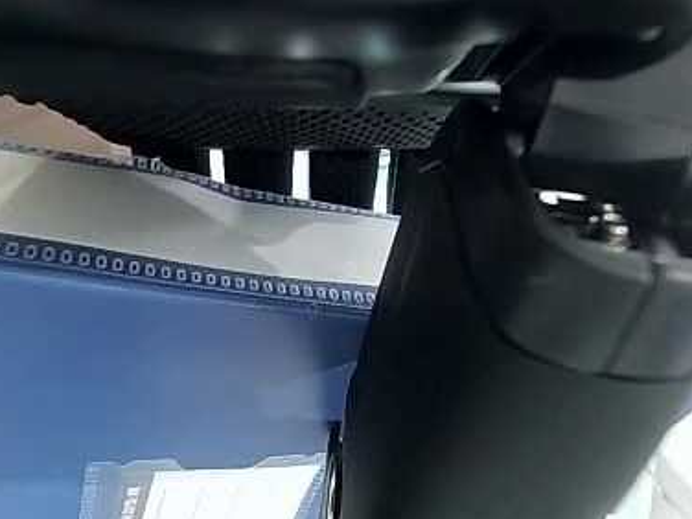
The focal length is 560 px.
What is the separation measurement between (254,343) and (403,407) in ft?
0.118

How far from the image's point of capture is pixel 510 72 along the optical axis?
0.062m

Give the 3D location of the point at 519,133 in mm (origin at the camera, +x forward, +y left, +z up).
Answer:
(62, -19, 14)

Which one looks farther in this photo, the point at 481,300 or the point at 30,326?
the point at 30,326

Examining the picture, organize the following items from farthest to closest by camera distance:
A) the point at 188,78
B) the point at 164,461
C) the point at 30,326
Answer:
1. the point at 164,461
2. the point at 30,326
3. the point at 188,78

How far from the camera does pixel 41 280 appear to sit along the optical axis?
8.8 cm

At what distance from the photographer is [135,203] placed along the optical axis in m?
0.104

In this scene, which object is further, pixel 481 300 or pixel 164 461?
pixel 164 461

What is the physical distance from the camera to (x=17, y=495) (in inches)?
4.45

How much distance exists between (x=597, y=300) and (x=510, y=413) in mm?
17

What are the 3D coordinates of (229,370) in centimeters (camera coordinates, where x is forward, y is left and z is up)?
(10.5, 2.2, -2.1)

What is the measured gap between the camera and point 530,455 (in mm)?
69

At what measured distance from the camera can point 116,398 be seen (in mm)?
104

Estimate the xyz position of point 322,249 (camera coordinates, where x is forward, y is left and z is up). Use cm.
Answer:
(10.9, 0.5, 0.2)

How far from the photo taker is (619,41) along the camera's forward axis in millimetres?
57

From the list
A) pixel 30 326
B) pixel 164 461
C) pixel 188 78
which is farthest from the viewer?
pixel 164 461

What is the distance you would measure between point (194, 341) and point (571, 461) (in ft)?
0.205

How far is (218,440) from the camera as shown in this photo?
11.5 cm

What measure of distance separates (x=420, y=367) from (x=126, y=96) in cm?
4.8

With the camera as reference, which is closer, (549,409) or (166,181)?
(549,409)

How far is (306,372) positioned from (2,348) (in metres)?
0.054

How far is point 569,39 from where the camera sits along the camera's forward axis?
0.057 meters
